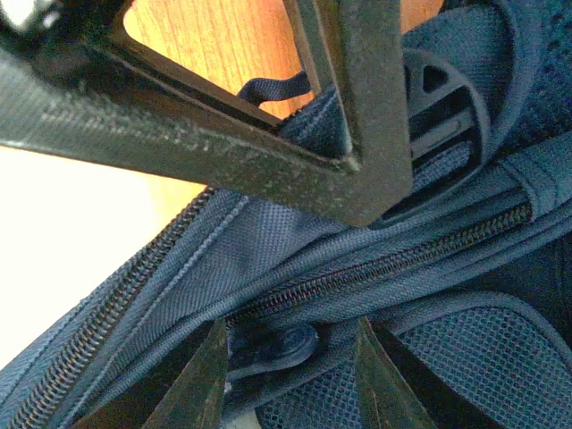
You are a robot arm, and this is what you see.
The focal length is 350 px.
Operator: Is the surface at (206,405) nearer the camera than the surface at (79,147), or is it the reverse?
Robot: The surface at (79,147).
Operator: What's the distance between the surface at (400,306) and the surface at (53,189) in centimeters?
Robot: ~19.2 centimetres.
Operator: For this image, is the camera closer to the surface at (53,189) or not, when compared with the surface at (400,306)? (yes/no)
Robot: No.
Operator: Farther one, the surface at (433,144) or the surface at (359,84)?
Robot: The surface at (433,144).
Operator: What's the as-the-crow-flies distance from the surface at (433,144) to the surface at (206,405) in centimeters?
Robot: ~8.2 centimetres.
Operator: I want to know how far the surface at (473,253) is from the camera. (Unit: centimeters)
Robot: ~11.3 centimetres.
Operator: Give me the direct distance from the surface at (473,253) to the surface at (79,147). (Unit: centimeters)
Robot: ~11.3 centimetres.
